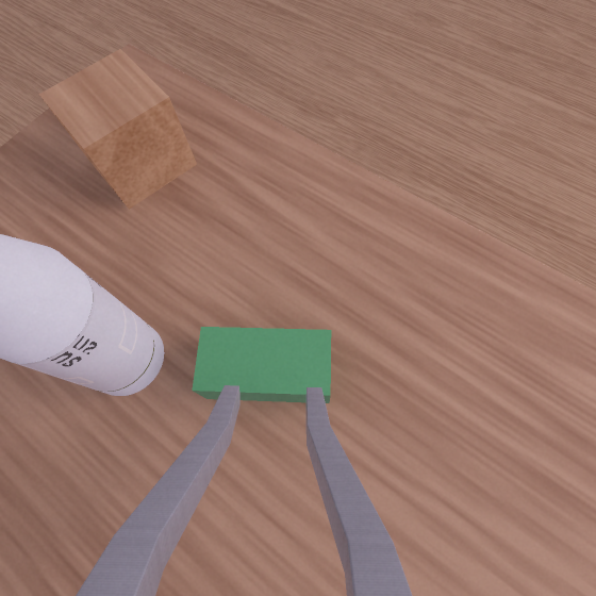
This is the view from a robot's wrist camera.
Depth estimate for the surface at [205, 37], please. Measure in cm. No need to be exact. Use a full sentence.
The camera is separated from the surface at [205, 37] by 145 centimetres.
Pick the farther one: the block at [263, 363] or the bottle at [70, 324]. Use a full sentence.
Seen from the camera, of the block at [263, 363] and the bottle at [70, 324] the further one is the block.
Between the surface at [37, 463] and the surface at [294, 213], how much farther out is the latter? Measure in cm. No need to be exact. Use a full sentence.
Relative to the surface at [37, 463], the surface at [294, 213] is further back by 5 centimetres.
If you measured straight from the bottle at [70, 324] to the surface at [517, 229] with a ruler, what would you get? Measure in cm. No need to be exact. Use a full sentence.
The Euclidean distance from the bottle at [70, 324] to the surface at [517, 229] measures 117 centimetres.
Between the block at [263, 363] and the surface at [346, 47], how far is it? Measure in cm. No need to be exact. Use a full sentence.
The estimated distance from the block at [263, 363] to the surface at [346, 47] is 151 centimetres.
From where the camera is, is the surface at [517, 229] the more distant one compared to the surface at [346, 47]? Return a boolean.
False
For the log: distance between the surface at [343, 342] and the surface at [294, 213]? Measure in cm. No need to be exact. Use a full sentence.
The actual distance between the surface at [343, 342] and the surface at [294, 213] is close to 9 centimetres.
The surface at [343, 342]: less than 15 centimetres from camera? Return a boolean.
False
